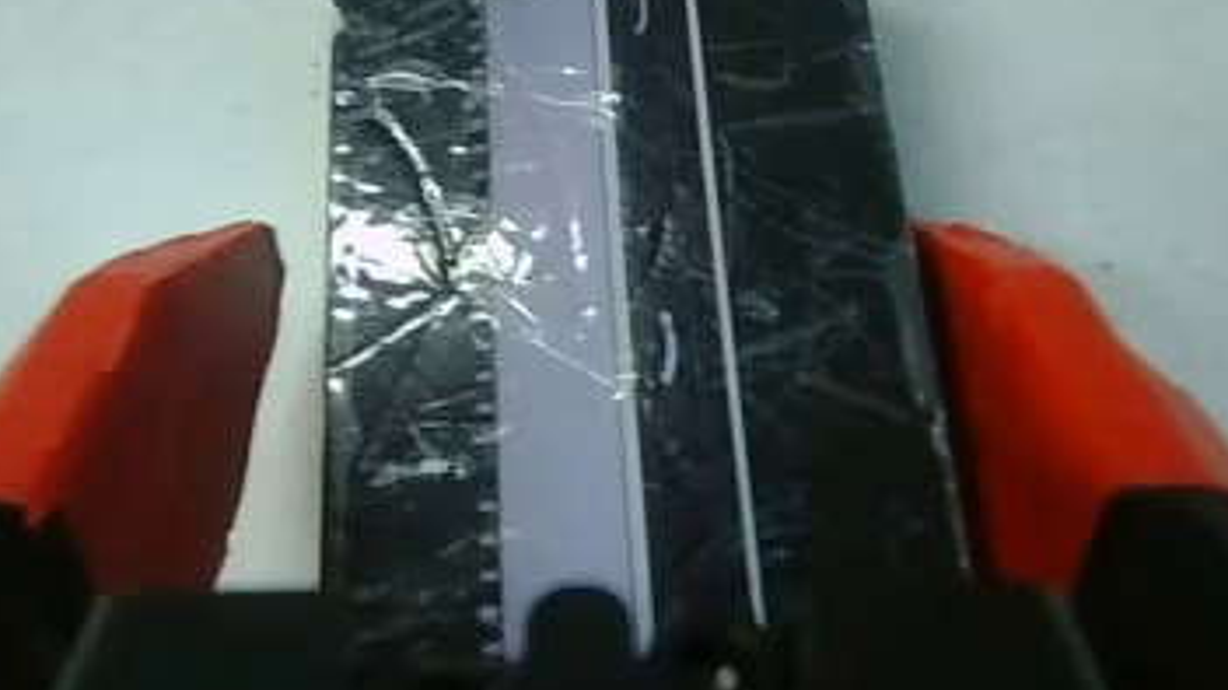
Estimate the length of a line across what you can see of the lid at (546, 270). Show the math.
Real span ≈ 5.9 cm
Edge pixels: (331, 307), (904, 211)
Span in the image = √((904 − 331)² + (307 − 211)²) = 581 px
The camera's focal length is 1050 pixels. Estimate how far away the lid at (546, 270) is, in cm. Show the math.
Distance = focal length × real span ÷ span in the image = 1050 × 5.9 ÷ 581 = 10.7 cm
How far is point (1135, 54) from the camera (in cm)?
14.1
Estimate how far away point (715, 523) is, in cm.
9.7
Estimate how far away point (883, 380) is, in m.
0.10
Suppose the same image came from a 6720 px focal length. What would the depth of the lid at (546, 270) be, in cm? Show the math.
Distance = focal length × real span ÷ span in the image = 6720 × 5.9 ÷ 581 = 68.2 cm
